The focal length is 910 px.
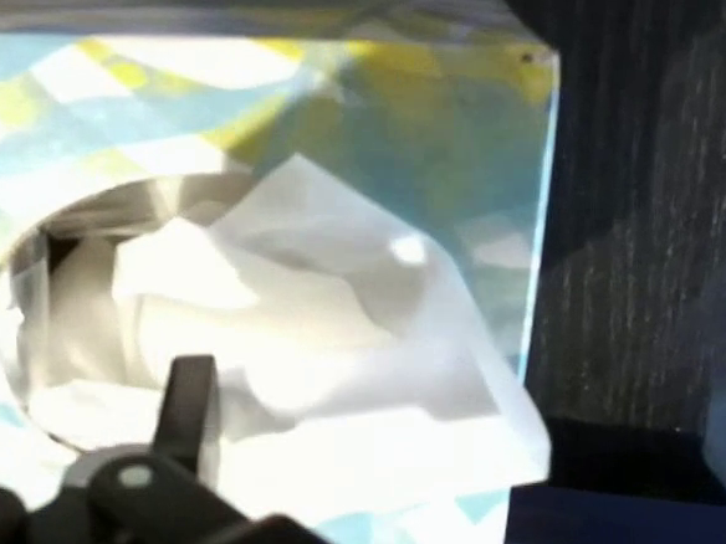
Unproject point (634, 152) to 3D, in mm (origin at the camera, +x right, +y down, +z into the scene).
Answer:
(79, -35, 276)

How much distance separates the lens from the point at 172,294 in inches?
6.65

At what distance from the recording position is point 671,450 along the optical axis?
1.022ft

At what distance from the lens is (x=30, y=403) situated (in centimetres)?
18.3

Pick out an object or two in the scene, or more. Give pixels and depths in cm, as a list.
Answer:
- box (419, 117): 15.8 cm

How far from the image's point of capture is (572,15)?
26.3cm

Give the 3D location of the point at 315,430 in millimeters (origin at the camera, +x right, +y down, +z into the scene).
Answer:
(-8, 28, 158)

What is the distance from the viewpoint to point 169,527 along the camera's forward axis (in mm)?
103

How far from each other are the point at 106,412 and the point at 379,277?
0.064 m

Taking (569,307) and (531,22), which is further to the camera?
(569,307)

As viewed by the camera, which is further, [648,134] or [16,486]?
[648,134]

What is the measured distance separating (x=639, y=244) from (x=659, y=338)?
0.033 m

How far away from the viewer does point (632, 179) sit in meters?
0.279

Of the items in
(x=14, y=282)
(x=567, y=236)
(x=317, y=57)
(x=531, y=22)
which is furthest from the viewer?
(x=567, y=236)

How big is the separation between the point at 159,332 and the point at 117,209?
0.089 ft

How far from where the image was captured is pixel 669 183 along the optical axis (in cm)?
27.8

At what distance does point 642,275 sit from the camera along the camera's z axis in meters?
0.290

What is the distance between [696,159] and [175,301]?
17.4 cm
